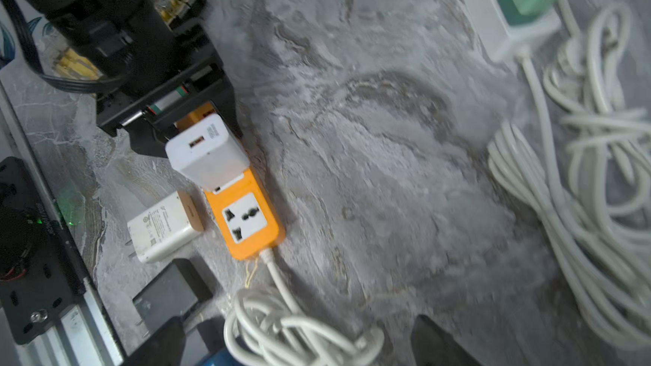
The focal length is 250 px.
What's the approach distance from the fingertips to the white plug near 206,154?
121 mm
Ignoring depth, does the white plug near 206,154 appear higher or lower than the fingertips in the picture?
higher
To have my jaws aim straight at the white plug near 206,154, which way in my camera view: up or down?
up
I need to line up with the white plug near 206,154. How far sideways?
74 mm to the left
